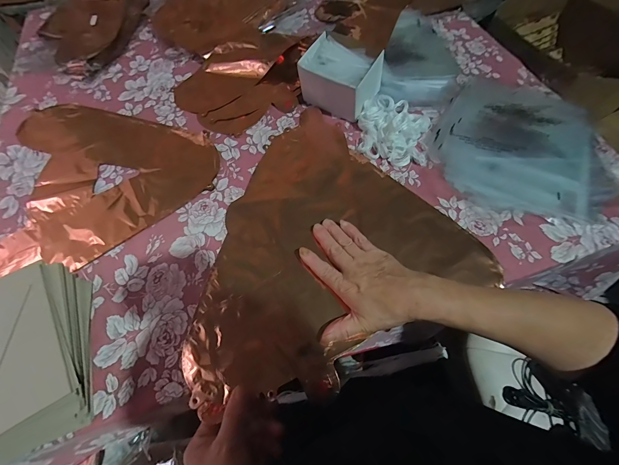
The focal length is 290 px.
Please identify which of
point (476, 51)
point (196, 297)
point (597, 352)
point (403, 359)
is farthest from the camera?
point (476, 51)

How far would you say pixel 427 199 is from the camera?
0.442 metres

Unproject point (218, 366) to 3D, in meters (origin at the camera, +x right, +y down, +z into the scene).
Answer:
(-0.106, 0.156, 0.344)

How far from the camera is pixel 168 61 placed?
62.5 centimetres

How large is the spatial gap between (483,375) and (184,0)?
1045 millimetres

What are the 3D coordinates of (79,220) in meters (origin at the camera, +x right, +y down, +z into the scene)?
(-0.349, -0.018, 0.447)

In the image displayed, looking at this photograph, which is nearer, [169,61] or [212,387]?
[212,387]

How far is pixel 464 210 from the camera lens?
1.410 feet

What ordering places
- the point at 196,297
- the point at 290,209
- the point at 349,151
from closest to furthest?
the point at 196,297, the point at 290,209, the point at 349,151

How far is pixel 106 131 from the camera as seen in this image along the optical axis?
1.739 ft

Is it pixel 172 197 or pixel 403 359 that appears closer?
pixel 172 197

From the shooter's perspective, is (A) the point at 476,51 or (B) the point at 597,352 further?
(A) the point at 476,51

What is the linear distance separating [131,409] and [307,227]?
0.300 meters

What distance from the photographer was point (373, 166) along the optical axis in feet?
1.573

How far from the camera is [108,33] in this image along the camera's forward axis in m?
0.668

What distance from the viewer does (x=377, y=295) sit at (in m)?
0.339

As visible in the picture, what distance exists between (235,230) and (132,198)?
0.181m

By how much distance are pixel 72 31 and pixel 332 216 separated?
2.467 feet

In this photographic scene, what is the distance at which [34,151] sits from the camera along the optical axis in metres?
0.515

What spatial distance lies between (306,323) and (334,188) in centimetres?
20.1

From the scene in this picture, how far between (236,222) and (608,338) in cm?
43.2

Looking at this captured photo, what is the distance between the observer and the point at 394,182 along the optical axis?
462 millimetres

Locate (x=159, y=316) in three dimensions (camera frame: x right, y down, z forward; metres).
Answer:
(-0.192, 0.108, 0.377)
